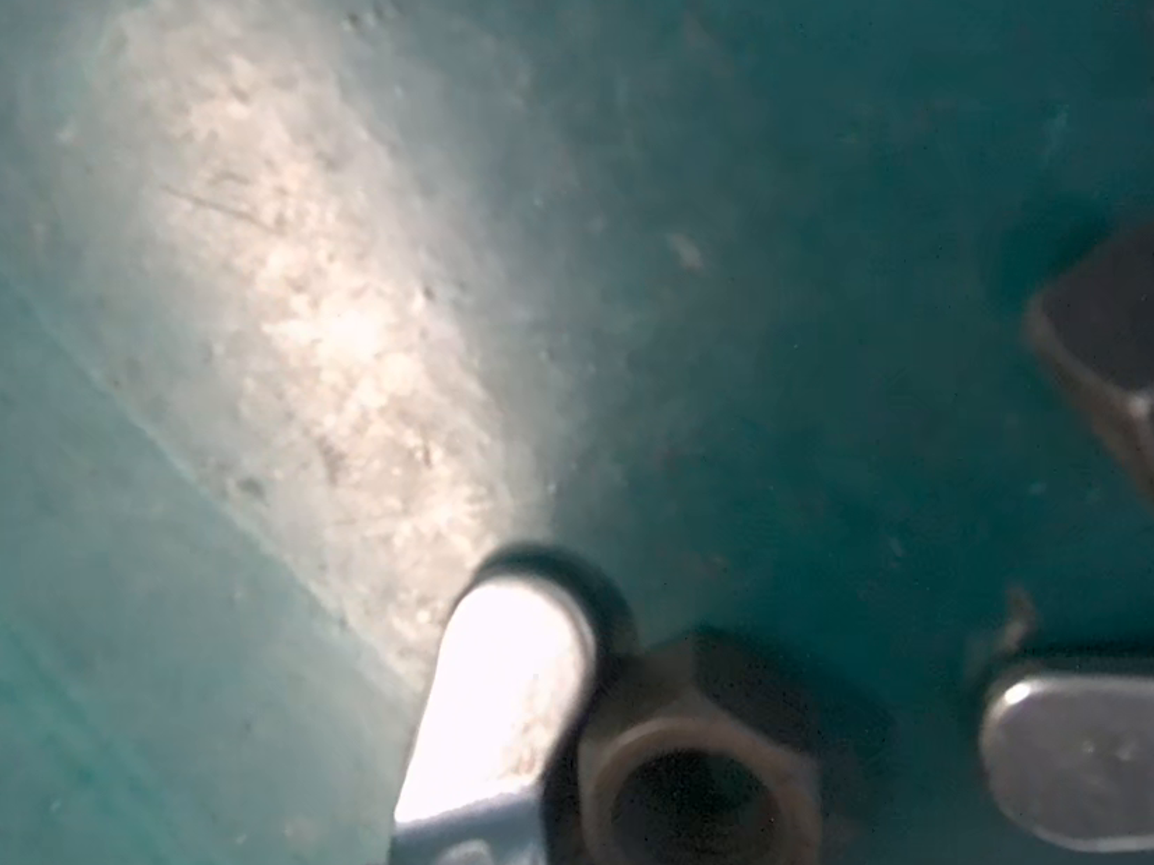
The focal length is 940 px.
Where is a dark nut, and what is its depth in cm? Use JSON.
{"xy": [717, 837], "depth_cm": 8.6}
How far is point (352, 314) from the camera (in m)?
0.087
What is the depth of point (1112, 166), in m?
0.073
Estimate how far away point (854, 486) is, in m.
0.082
